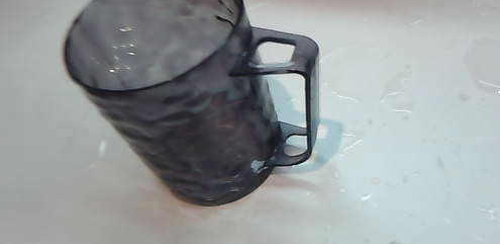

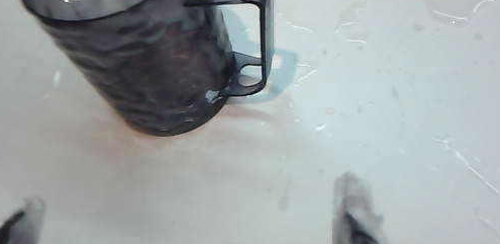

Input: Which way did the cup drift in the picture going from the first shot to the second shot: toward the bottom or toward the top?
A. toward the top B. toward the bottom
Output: A.
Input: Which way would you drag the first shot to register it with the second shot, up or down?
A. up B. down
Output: A.
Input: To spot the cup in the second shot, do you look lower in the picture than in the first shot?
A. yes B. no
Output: B.
